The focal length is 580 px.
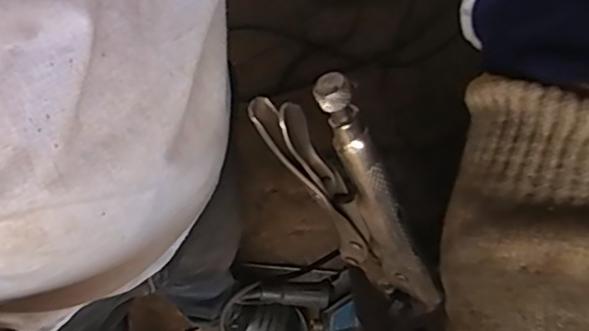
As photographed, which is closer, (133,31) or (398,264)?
(133,31)

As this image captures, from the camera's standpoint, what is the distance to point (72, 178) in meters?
0.245

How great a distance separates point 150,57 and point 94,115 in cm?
3.7

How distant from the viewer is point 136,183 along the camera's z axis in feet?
0.886

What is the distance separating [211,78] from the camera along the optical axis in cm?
30.7

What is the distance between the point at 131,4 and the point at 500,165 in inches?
6.57

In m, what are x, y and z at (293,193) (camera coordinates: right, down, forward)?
(-0.003, 0.064, 1.328)

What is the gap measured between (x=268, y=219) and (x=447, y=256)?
1104 mm

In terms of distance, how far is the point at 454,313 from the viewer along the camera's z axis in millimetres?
200

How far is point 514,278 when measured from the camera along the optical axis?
0.186 metres

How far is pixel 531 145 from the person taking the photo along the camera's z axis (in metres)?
0.192

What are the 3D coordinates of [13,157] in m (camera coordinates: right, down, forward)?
(-0.113, -0.003, 0.232)

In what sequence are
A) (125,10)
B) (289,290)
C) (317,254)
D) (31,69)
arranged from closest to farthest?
(31,69) < (125,10) < (289,290) < (317,254)

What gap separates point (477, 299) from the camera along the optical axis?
7.57 inches

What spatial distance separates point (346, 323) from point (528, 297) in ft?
2.111

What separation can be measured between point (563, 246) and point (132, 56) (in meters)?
0.186

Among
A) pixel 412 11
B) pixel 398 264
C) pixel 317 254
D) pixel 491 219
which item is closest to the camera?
pixel 491 219

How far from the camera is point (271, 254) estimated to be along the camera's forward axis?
4.141 ft

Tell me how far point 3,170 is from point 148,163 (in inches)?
2.36

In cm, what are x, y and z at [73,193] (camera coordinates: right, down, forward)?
(-9.4, 1.2, 24.6)

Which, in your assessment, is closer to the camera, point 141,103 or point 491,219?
point 491,219

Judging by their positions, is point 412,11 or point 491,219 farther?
point 412,11

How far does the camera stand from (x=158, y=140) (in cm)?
26.5
